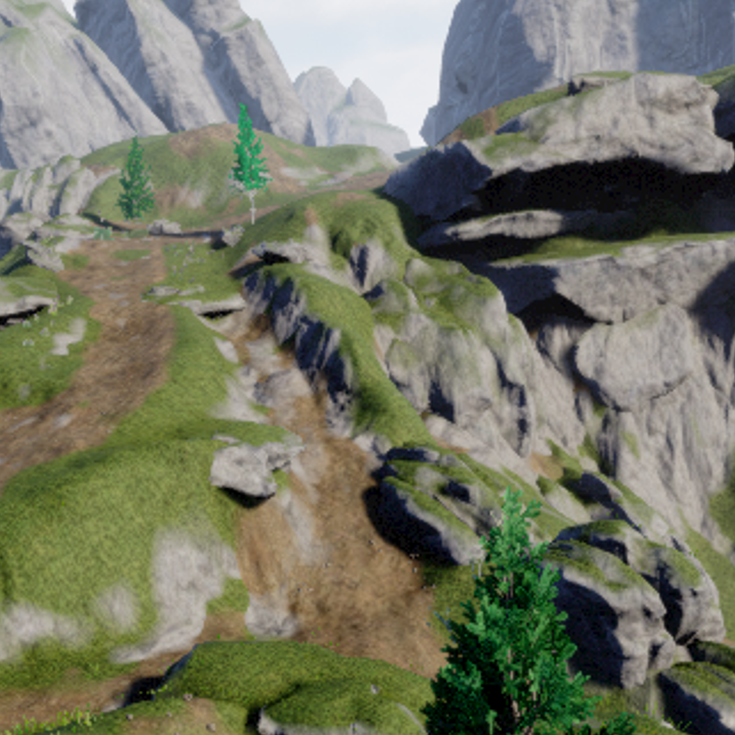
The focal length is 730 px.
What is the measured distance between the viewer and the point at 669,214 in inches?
2808

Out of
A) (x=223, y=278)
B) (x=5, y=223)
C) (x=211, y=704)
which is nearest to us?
(x=211, y=704)

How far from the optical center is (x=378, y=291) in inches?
2429

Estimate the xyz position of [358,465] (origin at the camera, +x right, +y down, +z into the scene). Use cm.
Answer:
(-67, 565, 4148)

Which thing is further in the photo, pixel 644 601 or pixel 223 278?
pixel 223 278

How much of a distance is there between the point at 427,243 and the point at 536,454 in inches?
861

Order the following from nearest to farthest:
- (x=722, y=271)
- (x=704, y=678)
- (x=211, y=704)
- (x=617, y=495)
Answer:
1. (x=211, y=704)
2. (x=704, y=678)
3. (x=617, y=495)
4. (x=722, y=271)

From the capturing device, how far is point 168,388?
41478 mm

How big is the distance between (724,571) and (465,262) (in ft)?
109

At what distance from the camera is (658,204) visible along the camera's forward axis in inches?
2816

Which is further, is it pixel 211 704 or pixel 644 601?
pixel 644 601

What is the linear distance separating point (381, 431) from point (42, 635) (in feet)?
73.7

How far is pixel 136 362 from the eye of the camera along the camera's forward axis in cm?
4490

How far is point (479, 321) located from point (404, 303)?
5.98 meters

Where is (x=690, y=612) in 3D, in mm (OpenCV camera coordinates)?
(13123, 10336, 32059)

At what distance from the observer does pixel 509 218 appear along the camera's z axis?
67.6m

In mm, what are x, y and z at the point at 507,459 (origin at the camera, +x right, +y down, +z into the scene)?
(9786, 6931, 55520)

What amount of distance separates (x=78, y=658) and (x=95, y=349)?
25.7 meters

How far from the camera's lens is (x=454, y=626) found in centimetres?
883

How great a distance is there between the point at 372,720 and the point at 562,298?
49926 millimetres

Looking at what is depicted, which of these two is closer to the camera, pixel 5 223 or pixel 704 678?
pixel 704 678

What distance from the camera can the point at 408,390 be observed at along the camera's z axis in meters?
56.8

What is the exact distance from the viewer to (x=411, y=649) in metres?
31.9
